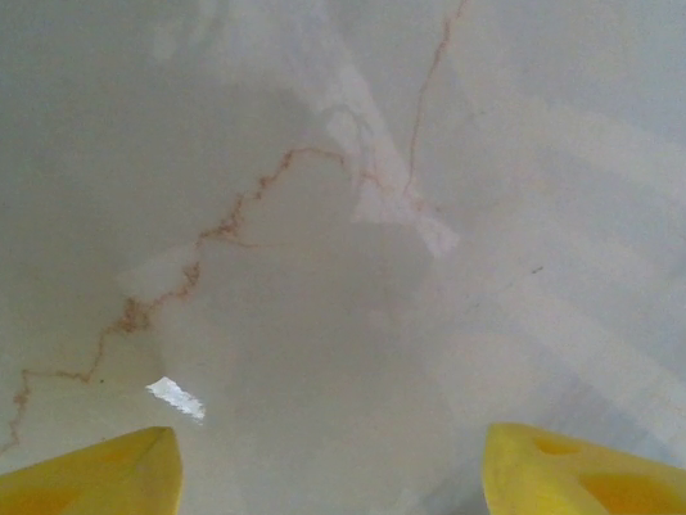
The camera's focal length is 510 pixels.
Input: depth from camera for pixel (333, 45)
Answer in m. Tell me briefly.
Output: About 0.078 m from the camera.
Input: Compute the depth of pixel (203, 130) in camera coordinates. Answer in m. Answer in a sentence.
Output: I'd say 0.076 m.
Input: Please tell me the depth of pixel (185, 288) as seen from the camera. Answer in m. Tell me briefly.
Output: Maybe 0.088 m.
Input: Estimate how far from the lens pixel (197, 72) is. Answer in m. Tell me briefly.
Output: Looks like 0.071 m.
Input: Distance from pixel (333, 45) to pixel (197, 340) (m)? Answer in a sentence.
Output: My estimate is 0.058 m.
Input: Is pixel (197, 340) at a shallower depth than pixel (423, 470)? (Y/N)
Output: Y
Input: Depth reading at pixel (225, 265) (m)? Tell me briefly.
Output: Roughly 0.089 m.
